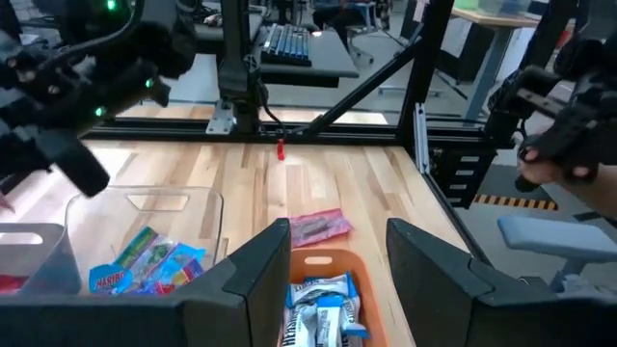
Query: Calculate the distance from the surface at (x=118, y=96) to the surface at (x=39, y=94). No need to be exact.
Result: 66 mm
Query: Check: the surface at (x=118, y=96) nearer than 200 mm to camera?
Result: no
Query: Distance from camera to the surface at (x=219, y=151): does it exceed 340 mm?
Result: yes
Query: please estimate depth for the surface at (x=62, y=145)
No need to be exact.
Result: 256 mm
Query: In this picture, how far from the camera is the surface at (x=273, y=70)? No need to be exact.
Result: 929 mm
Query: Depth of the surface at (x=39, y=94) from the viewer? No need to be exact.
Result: 262 mm
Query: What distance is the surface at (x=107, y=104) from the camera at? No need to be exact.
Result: 312 mm
